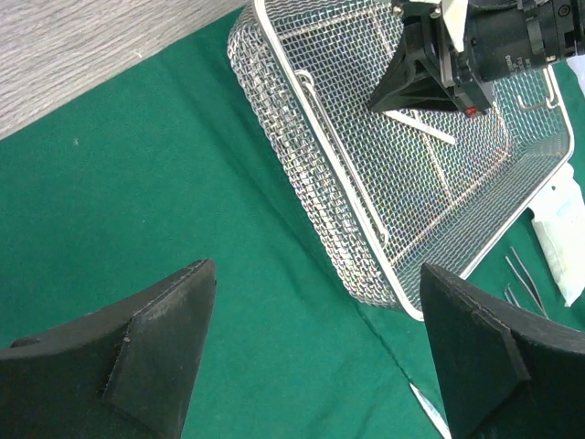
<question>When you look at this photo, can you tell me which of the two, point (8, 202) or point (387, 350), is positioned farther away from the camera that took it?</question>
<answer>point (387, 350)</answer>
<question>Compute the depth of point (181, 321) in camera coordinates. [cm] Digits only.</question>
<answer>11.6</answer>
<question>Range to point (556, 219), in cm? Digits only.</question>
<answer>46.5</answer>
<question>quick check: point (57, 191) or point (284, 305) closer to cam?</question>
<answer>point (57, 191)</answer>
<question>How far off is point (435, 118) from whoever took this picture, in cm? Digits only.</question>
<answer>40.5</answer>
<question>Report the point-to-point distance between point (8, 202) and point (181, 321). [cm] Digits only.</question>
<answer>15.5</answer>
